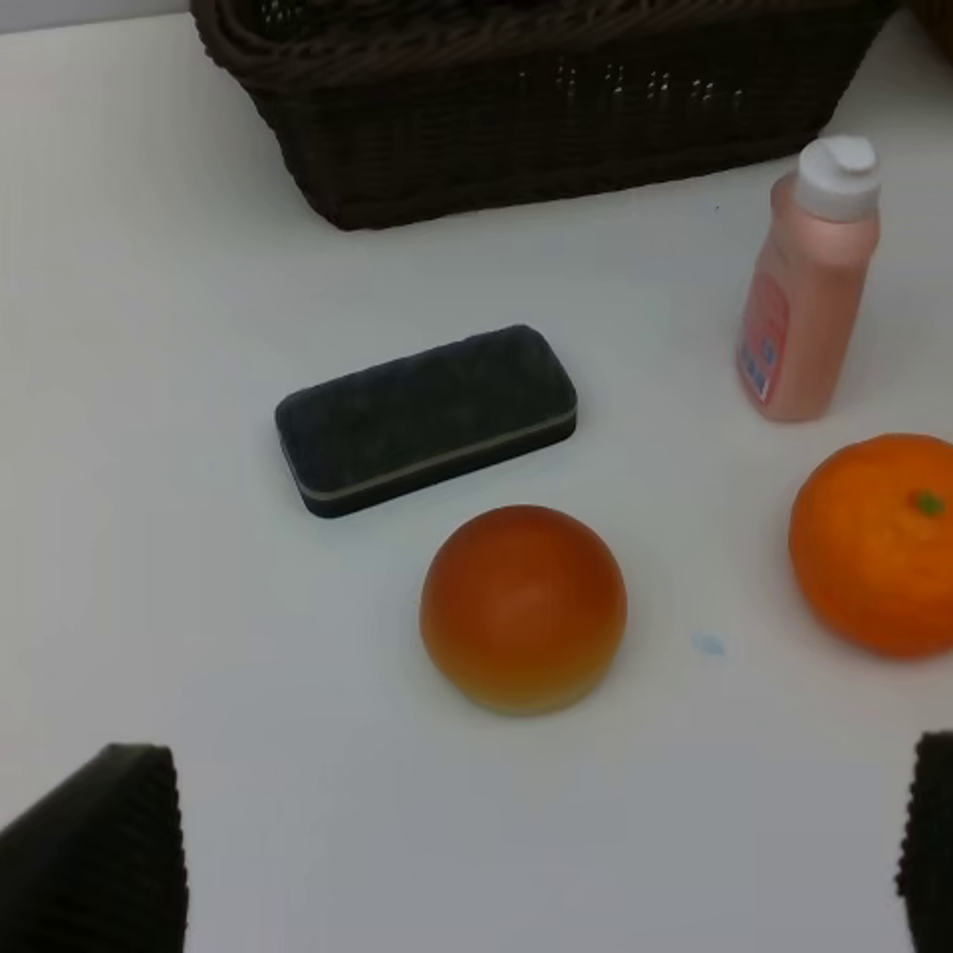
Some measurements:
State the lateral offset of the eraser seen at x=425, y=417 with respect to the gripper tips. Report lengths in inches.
1.2 in to the left
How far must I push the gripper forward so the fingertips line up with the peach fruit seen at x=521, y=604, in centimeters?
19.6 cm
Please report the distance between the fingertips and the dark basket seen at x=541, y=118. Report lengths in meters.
0.389 m
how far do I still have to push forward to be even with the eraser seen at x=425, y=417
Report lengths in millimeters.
293 mm
